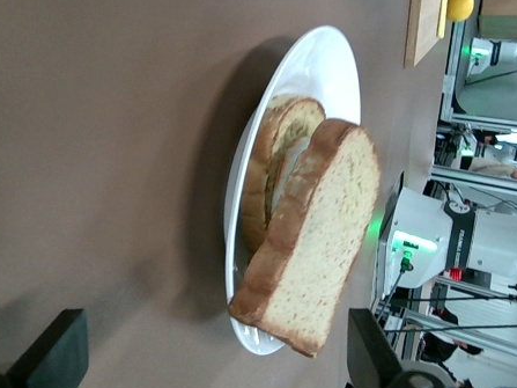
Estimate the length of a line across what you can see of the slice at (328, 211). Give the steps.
Real size ≈ 13.6 cm
Edges: (272, 334), (365, 132)
Size in pixels = √((365 - 272)² + (334 - 132)²) = 222 px
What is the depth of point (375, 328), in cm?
13.3
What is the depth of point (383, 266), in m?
0.84
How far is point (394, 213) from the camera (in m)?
0.85
